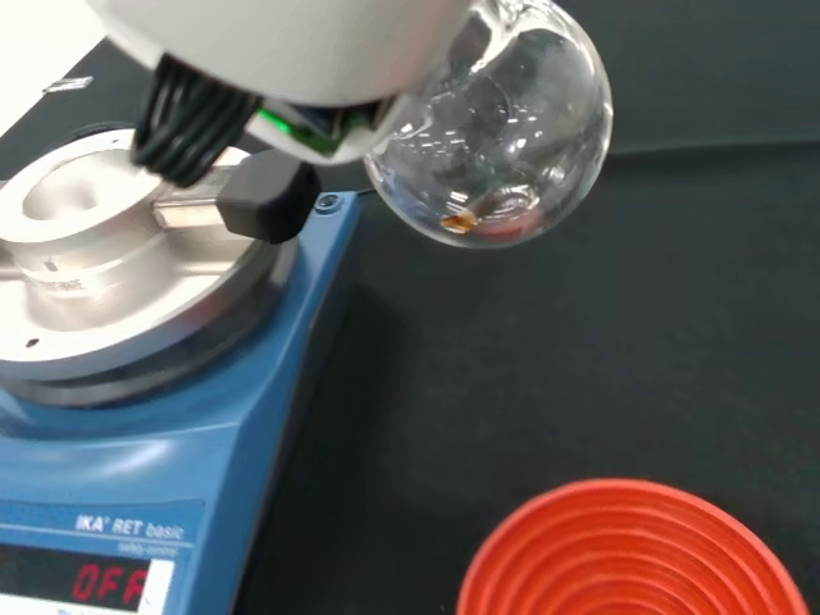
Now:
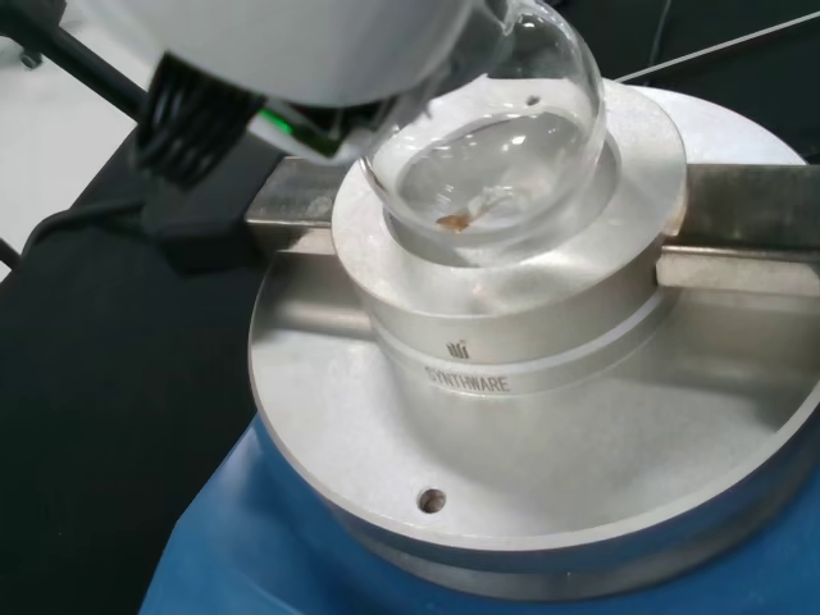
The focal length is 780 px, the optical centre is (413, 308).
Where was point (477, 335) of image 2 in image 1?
[56, 252]
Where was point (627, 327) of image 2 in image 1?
[142, 248]
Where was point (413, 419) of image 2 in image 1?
[34, 310]
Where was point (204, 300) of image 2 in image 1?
out of view
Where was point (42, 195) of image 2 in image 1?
out of view
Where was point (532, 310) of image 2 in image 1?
[77, 234]
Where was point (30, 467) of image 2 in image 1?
out of view
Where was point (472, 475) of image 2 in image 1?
[58, 328]
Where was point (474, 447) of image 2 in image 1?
[63, 317]
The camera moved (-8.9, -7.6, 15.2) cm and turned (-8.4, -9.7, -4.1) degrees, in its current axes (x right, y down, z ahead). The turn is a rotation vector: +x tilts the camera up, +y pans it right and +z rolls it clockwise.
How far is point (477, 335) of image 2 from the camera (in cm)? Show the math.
In image 1: (56, 252)
Lens distortion: small
Corrected for the turn = (56, 252) rotated by (8.4, 9.7, 4.1) degrees = (208, 122)
Disparity in x = 208 - 477 = -269 px
Pixels from centre = 208 - 413 = -205 px
Depth = (focal length * move right - pixels from centre * move ahead) / disparity = (780 * (-8.9) - (-205) * 15.2) / (-269) = (-6942 - (-3116)) / (-269) = -3826 / (-269) = 14.2 cm
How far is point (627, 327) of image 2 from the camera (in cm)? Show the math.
In image 1: (142, 248)
Lens distortion: small
Corrected for the turn = (142, 248) rotated by (8.4, 9.7, 4.1) degrees = (287, 121)
Disparity in x = 287 - 627 = -340 px
Pixels from centre = 287 - 413 = -126 px
Depth = (focal length * move right - pixels from centre * move ahead) / disparity = (780 * (-8.9) - (-126) * 15.2) / (-340) = (-6942 - (-1915.2)) / (-340) = -5026.8 / (-340) = 14.8 cm
